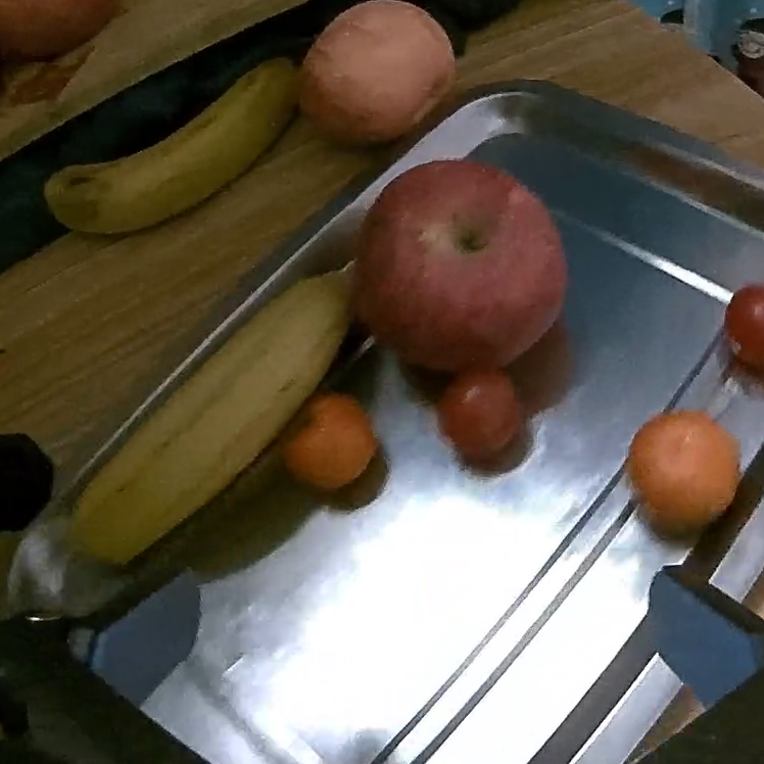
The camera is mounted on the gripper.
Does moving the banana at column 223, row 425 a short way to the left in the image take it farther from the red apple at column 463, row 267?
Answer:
Yes
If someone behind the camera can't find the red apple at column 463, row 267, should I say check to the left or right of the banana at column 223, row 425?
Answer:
Right
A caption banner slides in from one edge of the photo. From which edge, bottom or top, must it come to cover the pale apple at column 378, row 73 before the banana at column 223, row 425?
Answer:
Top
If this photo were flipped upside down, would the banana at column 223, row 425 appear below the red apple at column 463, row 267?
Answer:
No
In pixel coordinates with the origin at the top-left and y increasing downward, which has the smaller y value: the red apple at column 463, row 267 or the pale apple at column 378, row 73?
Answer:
The pale apple
